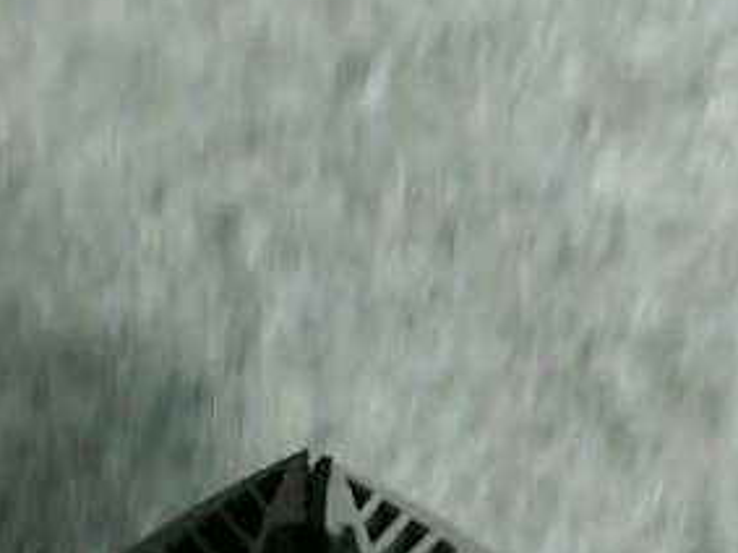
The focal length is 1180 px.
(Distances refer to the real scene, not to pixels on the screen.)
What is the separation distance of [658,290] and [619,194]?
1.3 cm

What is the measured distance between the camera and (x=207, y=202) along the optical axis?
0.476ft

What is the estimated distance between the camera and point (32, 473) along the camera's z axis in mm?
138

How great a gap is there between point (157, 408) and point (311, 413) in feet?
0.060

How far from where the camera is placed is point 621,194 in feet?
0.490

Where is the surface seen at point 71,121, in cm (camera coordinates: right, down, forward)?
(-3.6, -1.9, 14.5)

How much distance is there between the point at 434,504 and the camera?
0.142 meters

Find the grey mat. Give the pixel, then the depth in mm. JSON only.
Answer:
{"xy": [632, 79], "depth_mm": 152}

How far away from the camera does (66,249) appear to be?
0.143 metres

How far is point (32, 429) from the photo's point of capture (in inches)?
5.48

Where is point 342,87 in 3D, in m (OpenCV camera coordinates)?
(-0.003, -0.024, 0.149)

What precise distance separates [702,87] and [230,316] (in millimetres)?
66

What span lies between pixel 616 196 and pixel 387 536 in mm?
60

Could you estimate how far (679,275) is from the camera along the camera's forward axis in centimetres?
14.9

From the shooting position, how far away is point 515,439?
0.144m
